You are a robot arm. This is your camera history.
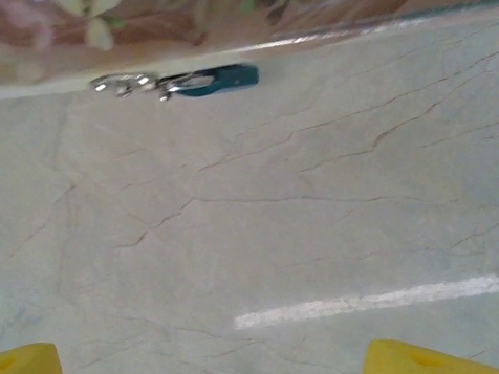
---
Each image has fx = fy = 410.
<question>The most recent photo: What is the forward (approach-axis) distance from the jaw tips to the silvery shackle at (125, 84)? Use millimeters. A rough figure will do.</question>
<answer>55 millimetres</answer>
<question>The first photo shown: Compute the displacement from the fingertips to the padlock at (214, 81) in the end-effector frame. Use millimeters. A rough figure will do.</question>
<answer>2 millimetres right, 48 millimetres up, 85 millimetres forward</answer>
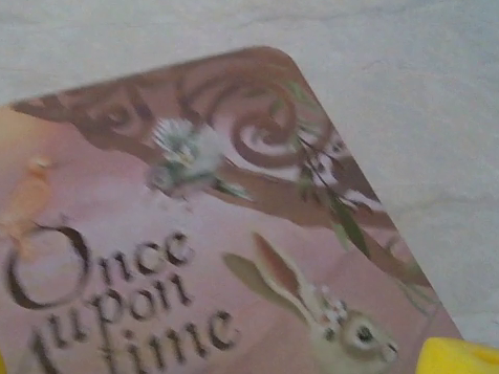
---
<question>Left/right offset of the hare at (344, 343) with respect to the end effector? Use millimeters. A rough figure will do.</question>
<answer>39 millimetres right</answer>
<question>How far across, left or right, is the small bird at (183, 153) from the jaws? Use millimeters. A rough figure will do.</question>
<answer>9 millimetres left</answer>
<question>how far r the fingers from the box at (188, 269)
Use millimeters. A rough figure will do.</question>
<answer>37 millimetres</answer>
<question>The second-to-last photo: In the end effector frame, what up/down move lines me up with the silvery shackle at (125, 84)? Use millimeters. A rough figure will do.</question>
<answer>52 millimetres up</answer>
